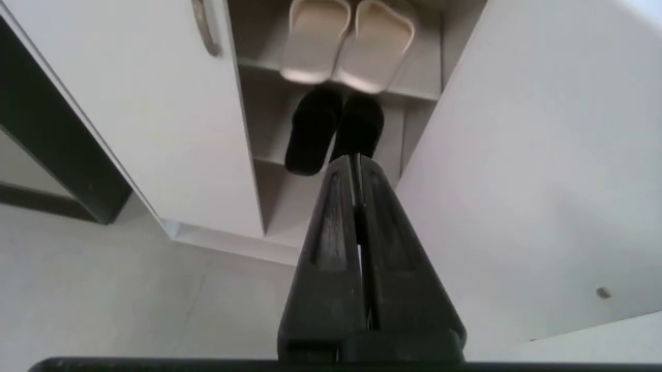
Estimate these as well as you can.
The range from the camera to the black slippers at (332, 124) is 62.9 cm.
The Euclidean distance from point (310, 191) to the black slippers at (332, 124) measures 24.2 cm.
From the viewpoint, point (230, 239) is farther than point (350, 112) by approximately 24.9 cm.
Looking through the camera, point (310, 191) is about 82.7 cm away.
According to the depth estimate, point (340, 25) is 49.2 cm from the camera.
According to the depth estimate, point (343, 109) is 65.3 cm from the camera.
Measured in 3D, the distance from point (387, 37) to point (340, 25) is 7.2 cm.
